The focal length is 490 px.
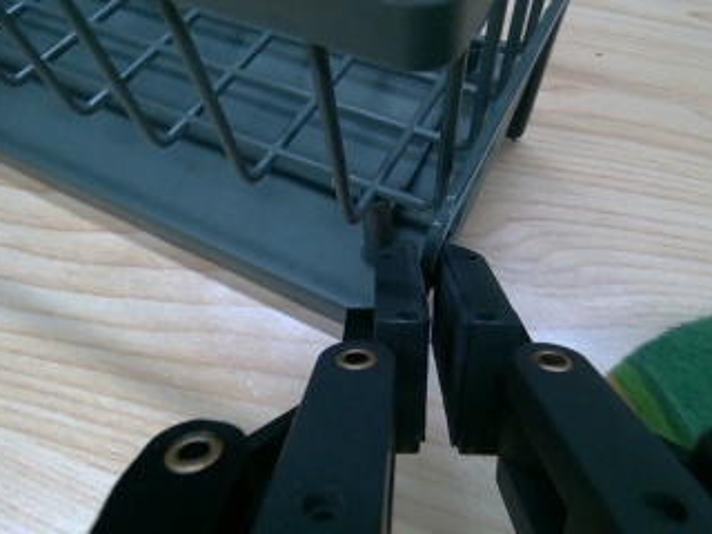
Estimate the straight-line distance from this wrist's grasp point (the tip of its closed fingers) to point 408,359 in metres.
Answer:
0.039

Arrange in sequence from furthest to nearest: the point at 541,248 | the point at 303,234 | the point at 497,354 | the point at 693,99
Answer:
1. the point at 693,99
2. the point at 541,248
3. the point at 303,234
4. the point at 497,354

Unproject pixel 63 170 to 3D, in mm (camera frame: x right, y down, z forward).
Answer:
(-91, -30, 157)

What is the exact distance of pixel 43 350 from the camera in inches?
5.90

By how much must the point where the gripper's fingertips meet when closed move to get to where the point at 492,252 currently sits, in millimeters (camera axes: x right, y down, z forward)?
(28, -11, 41)

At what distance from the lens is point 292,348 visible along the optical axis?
0.469ft

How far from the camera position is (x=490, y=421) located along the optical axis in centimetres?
7.5

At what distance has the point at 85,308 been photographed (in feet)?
0.510

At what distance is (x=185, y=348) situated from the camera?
0.146m

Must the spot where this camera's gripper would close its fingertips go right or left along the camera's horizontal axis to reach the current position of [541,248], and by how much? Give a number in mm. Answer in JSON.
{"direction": "right", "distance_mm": 44}

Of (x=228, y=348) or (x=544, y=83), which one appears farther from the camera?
(x=544, y=83)

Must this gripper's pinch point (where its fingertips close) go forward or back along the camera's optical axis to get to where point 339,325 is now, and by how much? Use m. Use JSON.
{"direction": "forward", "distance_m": 0.032}

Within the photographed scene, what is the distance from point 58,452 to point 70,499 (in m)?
0.013

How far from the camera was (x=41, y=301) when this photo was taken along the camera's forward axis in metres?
0.158

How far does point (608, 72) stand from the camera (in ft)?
0.620

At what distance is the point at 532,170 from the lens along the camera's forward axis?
168 millimetres

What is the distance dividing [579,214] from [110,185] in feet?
0.486

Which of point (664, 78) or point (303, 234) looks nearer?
point (303, 234)

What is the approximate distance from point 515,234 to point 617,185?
0.043 meters

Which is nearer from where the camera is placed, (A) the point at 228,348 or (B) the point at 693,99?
(A) the point at 228,348

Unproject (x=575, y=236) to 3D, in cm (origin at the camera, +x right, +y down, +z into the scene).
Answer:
(7.1, -1.0, 15.3)

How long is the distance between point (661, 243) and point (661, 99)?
6.8 centimetres

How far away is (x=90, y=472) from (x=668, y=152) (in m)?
0.209

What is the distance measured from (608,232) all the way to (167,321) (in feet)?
0.467

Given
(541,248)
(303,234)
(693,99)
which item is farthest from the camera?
(693,99)

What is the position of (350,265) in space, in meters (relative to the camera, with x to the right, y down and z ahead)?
(-0.001, 0.000, 0.121)

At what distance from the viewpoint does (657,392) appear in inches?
4.10
